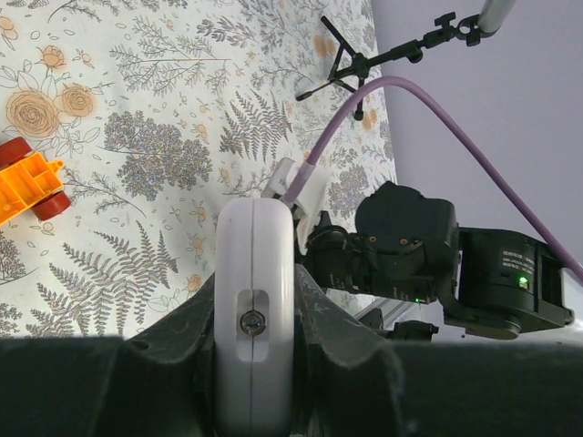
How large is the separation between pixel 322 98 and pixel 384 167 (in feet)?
0.818

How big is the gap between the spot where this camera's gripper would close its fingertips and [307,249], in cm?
21.9

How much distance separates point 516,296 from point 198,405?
296 mm

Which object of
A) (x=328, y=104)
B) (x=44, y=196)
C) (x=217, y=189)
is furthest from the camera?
(x=328, y=104)

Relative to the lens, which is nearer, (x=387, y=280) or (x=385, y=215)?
(x=385, y=215)

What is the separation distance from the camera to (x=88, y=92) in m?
0.346

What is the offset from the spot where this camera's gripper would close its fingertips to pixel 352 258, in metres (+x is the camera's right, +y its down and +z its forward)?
(0.065, 0.016, 0.214)

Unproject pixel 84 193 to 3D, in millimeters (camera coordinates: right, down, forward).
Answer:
(-184, -22, 335)

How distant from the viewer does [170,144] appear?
0.414m

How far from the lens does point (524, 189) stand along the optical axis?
2.536ft

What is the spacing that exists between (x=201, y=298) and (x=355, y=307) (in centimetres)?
62.1

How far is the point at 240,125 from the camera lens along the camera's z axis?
19.73 inches

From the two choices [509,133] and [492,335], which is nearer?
[492,335]

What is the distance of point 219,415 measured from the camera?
7.7 cm

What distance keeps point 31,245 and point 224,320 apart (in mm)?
294

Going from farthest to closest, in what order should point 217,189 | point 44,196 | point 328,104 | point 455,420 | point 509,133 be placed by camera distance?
point 509,133 → point 328,104 → point 217,189 → point 44,196 → point 455,420

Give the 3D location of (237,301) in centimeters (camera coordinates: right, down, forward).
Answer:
(-1.1, 1.7, 7.8)

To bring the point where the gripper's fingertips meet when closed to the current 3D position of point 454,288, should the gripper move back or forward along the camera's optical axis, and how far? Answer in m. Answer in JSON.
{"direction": "forward", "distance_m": 0.171}

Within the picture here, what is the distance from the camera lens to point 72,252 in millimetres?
324

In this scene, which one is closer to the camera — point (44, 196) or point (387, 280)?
point (44, 196)

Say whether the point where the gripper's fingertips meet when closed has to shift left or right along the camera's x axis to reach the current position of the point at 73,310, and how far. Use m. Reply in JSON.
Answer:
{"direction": "left", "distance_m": 0.175}

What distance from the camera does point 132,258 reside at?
367 mm

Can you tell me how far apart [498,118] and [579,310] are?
1.831 ft

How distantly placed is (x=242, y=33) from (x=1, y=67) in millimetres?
308

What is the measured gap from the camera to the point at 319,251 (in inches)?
14.68

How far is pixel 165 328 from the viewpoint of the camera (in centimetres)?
8.7

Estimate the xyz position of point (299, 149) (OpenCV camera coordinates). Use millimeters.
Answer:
(11, -105, 603)
